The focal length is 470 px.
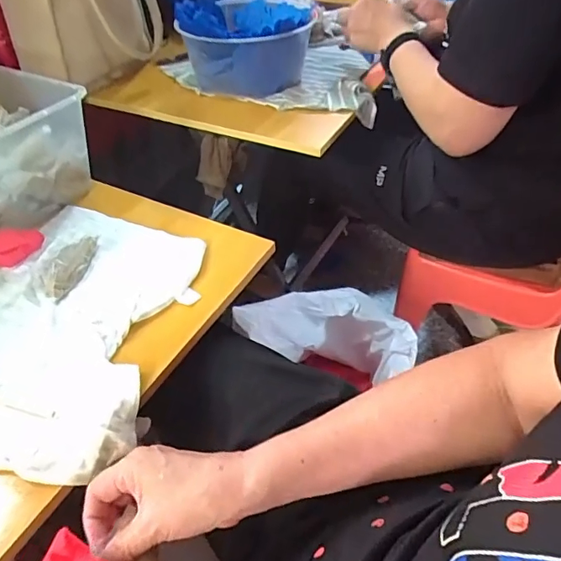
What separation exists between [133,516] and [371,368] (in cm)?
68.8

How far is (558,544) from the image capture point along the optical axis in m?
0.19

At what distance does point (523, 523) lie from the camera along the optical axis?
0.21 meters

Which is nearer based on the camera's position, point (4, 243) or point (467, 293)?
point (4, 243)

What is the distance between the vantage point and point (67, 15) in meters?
0.71

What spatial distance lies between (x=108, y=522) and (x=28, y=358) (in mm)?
193

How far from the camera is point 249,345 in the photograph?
0.52m

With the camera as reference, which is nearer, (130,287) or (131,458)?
(131,458)

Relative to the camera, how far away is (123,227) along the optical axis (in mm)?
602

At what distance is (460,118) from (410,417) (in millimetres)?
392

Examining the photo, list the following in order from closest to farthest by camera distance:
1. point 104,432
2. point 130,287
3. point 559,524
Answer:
point 559,524, point 104,432, point 130,287

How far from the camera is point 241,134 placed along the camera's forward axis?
693 millimetres

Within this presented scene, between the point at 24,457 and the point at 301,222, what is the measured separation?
0.96 metres

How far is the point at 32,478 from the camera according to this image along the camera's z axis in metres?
0.37

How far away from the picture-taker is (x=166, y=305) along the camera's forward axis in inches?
19.94

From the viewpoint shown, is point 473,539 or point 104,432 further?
point 104,432

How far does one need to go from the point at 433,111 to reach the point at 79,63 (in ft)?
1.93

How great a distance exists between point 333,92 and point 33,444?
64.2cm

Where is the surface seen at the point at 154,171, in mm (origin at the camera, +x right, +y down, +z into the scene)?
(-278, -240, 1015)

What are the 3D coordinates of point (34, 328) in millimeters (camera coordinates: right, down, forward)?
(-257, 50, 485)

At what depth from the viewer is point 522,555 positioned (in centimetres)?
19.9

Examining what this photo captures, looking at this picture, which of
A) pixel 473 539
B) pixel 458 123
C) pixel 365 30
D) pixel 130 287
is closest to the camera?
pixel 473 539

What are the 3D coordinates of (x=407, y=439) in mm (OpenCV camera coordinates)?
(90, 113, 348)
